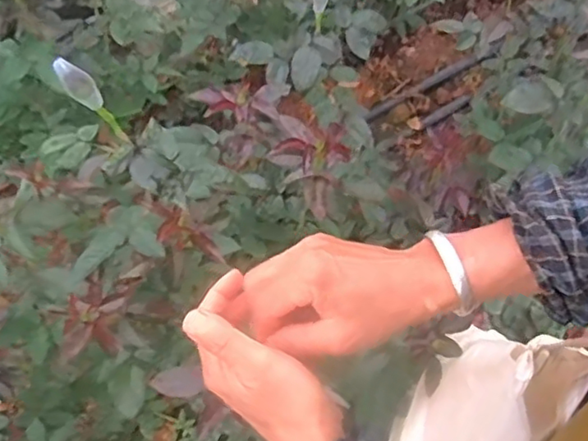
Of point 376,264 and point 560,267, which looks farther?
point 376,264

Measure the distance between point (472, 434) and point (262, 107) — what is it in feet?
1.25

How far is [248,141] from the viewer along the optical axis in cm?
66.7

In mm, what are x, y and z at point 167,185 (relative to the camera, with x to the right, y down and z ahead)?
(-94, -25, 463)

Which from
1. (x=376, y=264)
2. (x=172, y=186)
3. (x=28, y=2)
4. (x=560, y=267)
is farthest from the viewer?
(x=28, y=2)

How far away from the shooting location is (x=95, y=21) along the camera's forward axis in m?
0.90

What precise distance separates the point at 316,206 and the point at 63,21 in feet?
1.67

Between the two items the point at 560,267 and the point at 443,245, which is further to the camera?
the point at 443,245

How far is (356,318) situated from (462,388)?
29.0 cm

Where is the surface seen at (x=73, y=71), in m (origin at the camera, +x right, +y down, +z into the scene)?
(-0.141, -0.095, 0.405)

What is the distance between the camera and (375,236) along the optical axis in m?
0.88

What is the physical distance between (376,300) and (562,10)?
0.56 meters

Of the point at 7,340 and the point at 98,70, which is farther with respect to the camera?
the point at 98,70

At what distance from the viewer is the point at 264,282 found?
373mm

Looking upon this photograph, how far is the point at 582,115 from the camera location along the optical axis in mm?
668

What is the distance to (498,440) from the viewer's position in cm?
49.7

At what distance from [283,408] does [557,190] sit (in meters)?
0.20

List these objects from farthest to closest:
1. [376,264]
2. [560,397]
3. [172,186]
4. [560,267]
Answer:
[560,397], [172,186], [376,264], [560,267]

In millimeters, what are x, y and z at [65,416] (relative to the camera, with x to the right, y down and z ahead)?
(-290, 251, 781)

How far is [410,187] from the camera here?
884 mm

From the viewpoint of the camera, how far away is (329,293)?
351 mm

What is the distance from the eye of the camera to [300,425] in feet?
1.14

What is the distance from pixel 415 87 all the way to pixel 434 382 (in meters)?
0.74
